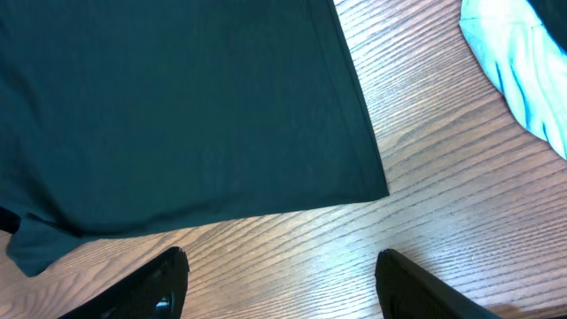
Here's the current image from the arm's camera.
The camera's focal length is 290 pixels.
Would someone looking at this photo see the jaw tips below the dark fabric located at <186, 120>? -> yes
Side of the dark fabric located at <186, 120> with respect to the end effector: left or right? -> left
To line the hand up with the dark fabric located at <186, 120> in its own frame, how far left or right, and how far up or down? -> left 10.9 cm and down 2.6 cm
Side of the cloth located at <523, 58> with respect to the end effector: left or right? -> right
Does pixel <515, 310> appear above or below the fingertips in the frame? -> below
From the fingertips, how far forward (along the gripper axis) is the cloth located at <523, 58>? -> 15.8 cm
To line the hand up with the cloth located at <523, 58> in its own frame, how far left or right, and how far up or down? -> right 18.3 cm and up 5.0 cm
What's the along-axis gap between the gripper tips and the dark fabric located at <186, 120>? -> 24.2 cm
